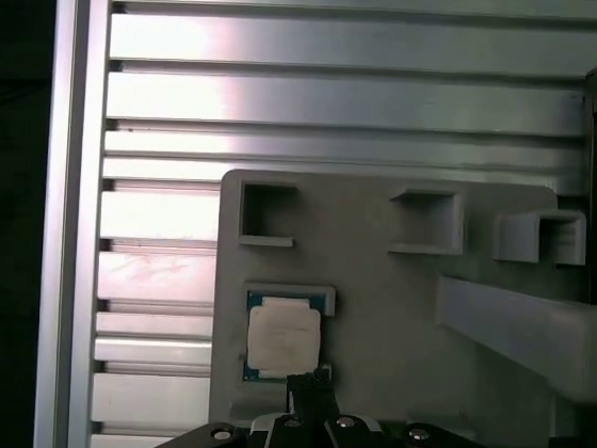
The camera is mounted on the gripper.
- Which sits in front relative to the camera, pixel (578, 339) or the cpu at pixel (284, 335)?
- Pixel (578, 339).
